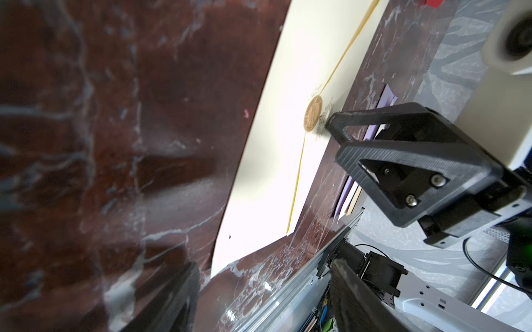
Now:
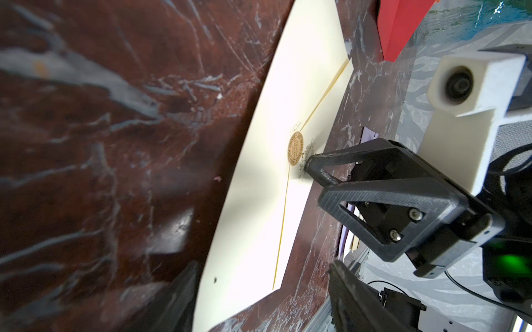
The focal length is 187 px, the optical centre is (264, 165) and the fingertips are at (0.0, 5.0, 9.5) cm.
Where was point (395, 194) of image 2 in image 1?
[420, 156]
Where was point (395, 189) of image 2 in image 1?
[421, 151]
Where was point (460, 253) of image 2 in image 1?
[479, 225]
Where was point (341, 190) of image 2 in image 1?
[361, 146]
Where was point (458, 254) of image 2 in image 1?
[477, 226]
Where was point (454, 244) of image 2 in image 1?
[474, 214]
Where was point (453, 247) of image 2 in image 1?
[472, 217]
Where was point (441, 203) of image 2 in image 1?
[470, 169]
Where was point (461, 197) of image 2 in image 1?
[495, 166]
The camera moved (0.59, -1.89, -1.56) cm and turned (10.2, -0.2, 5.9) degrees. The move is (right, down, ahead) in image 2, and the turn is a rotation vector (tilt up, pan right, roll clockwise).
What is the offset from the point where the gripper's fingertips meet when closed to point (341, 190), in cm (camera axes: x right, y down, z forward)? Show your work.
Match in image 1: (361, 146)
Lens distortion: small, but non-square pixels can throw off triangulation
Depth by eye ≈ 12.6 cm
Right of the camera = (x - centre x) · depth / focal length = (341 - 264) · 12.6 / 187 = 5.2 cm
Down from the camera = (y - centre y) · depth / focal length = (190 - 165) · 12.6 / 187 = 1.7 cm
From the fingertips = (right, down, depth) - fingertips = (5.2, 1.7, 12.6) - (0.0, 5.0, 9.5) = (5.2, -3.3, 3.1) cm
Is that point where the fingertips would close? no
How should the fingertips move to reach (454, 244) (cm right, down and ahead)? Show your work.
Match in image 1: (474, 214)
Lens distortion: small
Without the rotation = (474, 214) rotated by (-10.2, 0.2, -5.9) degrees = (493, 228)
Shift in x = 493 - 454 = 39 px
Pixels from centre = 493 - 264 = 229 px
Depth = (focal length · move right - pixels from centre · move ahead) / shift = (187 · 0.59 - 229 · (-1.56)) / 39 = (110.33 - (-357.24)) / 39 = 467.57 / 39 = 12.0 cm
Right of the camera ≈ 12.2 cm
Down from the camera ≈ 4.8 cm
From the fingertips = (right, down, depth) - fingertips = (12.2, 4.8, 12.0) - (0.0, 5.0, 9.5) = (12.2, -0.2, 2.5) cm
Is that point where the fingertips would close? no
